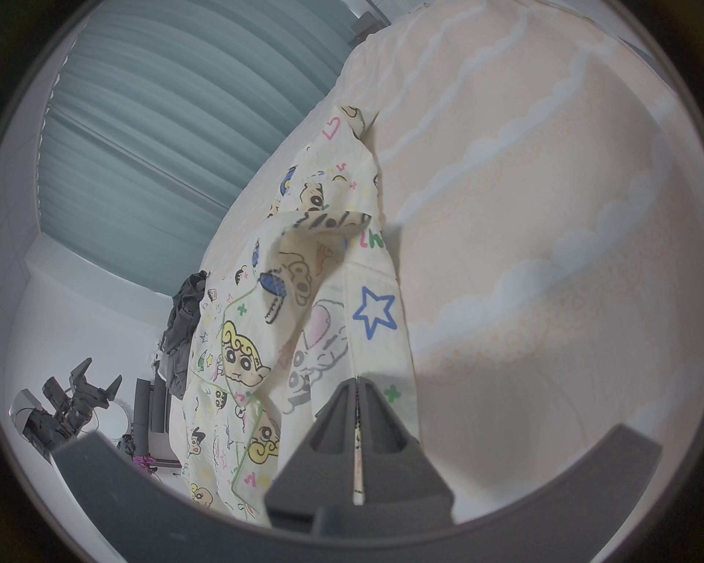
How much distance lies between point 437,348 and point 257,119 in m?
1.574

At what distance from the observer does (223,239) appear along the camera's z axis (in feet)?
2.147

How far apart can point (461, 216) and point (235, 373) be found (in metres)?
0.171

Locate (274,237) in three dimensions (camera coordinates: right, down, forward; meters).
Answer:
(-0.037, -0.021, 0.086)

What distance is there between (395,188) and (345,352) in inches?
4.48

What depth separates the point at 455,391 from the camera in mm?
63

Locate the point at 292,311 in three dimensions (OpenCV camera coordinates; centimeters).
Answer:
(-3.3, 1.6, 10.1)

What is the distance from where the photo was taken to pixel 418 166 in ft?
0.384

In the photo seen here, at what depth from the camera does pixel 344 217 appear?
94 mm

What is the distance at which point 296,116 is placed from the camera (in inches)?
39.74

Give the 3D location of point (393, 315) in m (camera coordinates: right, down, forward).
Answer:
(0.019, 0.016, 0.087)

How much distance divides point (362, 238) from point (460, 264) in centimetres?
5.1

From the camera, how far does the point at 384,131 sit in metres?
0.167

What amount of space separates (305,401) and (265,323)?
0.049 metres

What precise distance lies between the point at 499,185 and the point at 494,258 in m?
0.041

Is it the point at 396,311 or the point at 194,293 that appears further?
the point at 194,293

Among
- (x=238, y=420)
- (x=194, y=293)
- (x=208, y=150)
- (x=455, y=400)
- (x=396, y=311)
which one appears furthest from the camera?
(x=208, y=150)

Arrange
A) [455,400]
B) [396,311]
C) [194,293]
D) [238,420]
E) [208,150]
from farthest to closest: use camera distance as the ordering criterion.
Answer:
1. [208,150]
2. [194,293]
3. [238,420]
4. [396,311]
5. [455,400]

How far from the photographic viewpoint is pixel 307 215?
0.086 metres

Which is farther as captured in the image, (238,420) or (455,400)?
(238,420)

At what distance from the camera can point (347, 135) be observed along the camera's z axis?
5.89 inches

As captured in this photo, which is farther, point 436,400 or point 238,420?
point 238,420

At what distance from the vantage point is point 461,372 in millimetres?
64
